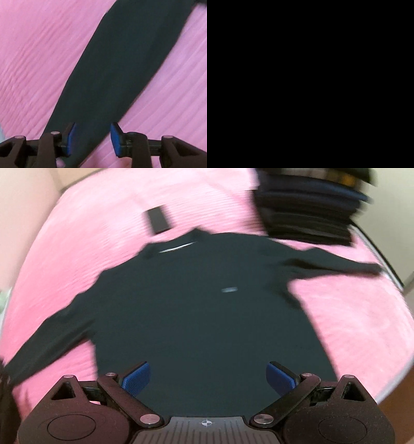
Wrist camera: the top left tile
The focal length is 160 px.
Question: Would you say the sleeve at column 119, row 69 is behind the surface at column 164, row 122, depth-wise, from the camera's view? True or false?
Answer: true

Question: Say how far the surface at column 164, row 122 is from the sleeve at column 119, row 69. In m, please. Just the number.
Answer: 0.109

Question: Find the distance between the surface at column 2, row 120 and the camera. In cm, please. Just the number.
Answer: 35.0

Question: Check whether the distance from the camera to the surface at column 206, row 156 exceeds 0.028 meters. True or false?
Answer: true

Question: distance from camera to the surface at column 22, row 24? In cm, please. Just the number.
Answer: 39.3

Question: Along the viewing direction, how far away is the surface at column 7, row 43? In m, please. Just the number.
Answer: 0.400

